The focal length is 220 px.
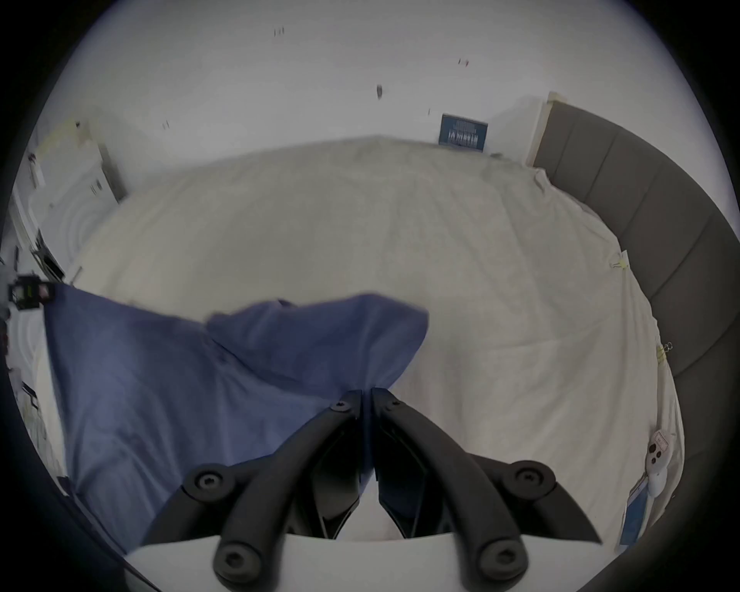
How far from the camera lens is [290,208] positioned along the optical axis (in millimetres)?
324

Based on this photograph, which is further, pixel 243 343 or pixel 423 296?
pixel 423 296

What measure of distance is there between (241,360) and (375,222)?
0.236 metres

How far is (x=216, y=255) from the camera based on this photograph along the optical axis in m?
0.264

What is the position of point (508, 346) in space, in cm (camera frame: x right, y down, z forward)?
(13.6, 4.9, 18.5)

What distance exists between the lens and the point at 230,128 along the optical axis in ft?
1.938

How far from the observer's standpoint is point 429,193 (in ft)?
1.133

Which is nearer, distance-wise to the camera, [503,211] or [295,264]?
[295,264]

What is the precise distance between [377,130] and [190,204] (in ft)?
2.134

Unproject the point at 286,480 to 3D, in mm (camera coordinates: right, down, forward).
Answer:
(-23, 50, 42)

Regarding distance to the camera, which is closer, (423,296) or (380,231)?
(423,296)

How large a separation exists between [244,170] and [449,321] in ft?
2.100

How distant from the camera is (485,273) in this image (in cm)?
23.7

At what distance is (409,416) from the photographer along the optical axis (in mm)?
77

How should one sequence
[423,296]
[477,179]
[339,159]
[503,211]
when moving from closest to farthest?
[423,296] → [503,211] → [477,179] → [339,159]

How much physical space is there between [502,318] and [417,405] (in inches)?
4.94

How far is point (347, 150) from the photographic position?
51.9 cm

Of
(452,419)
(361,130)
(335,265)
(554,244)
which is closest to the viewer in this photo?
(452,419)

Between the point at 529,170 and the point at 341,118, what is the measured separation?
2.155 feet

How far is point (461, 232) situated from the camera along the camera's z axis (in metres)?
0.281

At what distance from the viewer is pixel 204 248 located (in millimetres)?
276

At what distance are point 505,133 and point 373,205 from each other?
73.7cm

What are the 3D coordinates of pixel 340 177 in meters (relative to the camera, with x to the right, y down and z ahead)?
(-0.058, -0.233, 0.388)
